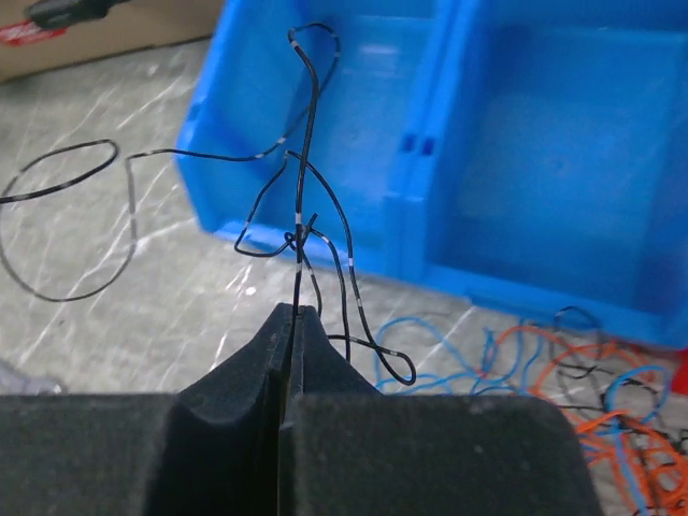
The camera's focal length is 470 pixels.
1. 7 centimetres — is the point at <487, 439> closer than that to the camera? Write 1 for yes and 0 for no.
1
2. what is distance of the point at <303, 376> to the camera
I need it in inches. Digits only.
3.4
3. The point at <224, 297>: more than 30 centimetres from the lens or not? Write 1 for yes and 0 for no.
1
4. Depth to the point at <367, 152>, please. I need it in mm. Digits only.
377
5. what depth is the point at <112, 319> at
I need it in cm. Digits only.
40.7
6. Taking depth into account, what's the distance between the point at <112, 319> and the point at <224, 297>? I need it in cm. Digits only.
11.4
